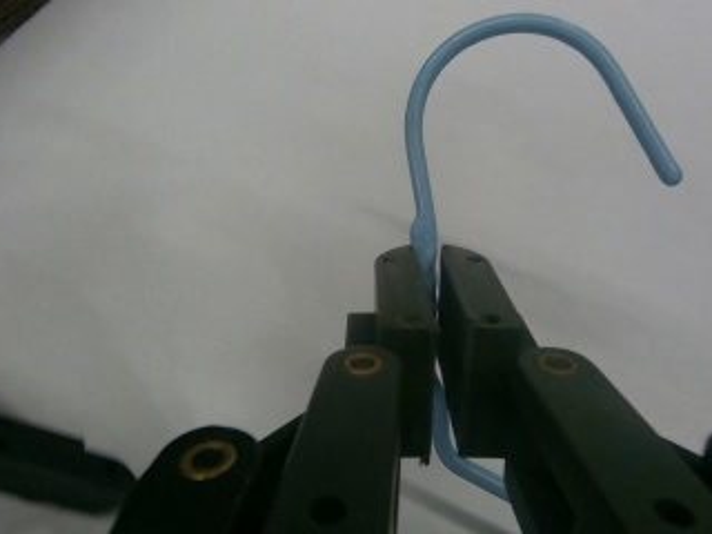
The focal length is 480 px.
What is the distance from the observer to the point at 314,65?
0.717ft

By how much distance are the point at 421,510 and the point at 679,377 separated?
3.53 inches

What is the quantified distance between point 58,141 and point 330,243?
0.136 metres

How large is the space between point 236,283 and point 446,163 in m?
0.092

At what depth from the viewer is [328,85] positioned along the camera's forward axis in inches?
8.37

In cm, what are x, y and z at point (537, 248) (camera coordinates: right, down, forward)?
(6.5, -0.7, 16.8)

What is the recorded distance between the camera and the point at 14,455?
131mm

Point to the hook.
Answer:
(532, 23)

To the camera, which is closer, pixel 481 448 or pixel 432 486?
pixel 481 448

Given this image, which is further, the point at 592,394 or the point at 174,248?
the point at 174,248

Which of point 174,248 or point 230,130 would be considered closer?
point 174,248

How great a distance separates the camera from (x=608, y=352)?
5.92 inches

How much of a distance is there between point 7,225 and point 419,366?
20.2 centimetres

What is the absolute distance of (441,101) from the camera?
201 mm

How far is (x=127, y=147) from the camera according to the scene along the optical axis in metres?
0.213

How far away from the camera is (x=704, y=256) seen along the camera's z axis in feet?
0.520

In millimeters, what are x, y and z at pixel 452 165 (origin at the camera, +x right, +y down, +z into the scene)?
(38, -40, 187)

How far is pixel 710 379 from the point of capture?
14.2cm
